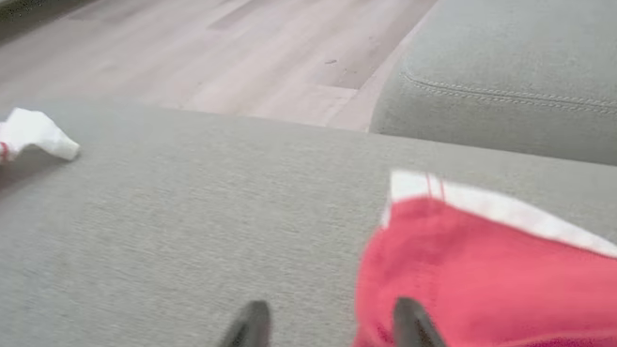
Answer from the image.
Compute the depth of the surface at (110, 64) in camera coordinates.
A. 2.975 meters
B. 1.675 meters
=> B.
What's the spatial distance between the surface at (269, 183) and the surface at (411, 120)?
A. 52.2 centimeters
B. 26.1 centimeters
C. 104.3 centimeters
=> B.
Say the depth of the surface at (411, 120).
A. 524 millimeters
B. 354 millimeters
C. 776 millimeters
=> A.
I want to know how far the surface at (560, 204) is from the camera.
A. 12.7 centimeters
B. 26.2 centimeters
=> B.
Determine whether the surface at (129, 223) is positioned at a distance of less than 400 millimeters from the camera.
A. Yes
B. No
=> A.
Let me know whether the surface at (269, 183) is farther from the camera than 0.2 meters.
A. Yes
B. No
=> A.
